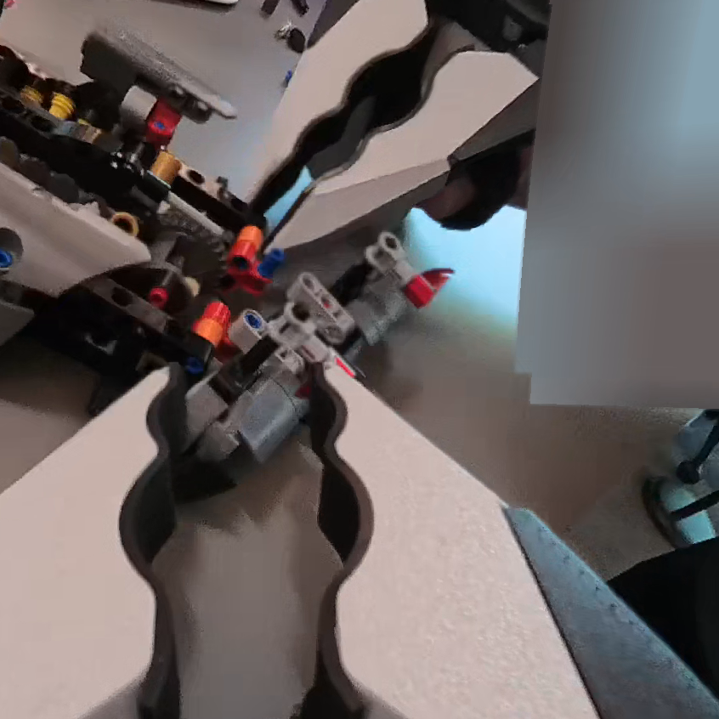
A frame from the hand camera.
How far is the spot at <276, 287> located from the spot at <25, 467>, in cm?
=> I get 11.4 cm.
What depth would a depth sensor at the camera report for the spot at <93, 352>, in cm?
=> Roughly 16.8 cm from the viewpoint.
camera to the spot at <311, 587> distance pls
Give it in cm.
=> Estimated at 18.2 cm.
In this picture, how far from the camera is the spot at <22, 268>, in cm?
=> Roughly 13.7 cm from the viewpoint.
